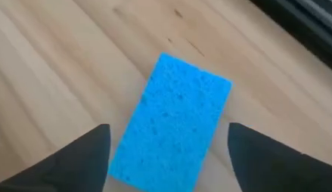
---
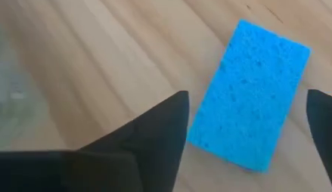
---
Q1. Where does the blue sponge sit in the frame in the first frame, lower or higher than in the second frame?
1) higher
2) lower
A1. 2

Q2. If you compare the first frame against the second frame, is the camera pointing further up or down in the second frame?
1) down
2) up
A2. 1

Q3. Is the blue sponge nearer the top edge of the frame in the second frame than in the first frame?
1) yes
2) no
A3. 1

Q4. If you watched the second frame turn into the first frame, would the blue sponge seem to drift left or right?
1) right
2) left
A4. 2

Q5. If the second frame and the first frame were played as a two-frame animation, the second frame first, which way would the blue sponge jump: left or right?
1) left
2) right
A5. 1

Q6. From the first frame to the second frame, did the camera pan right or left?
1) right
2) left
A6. 2

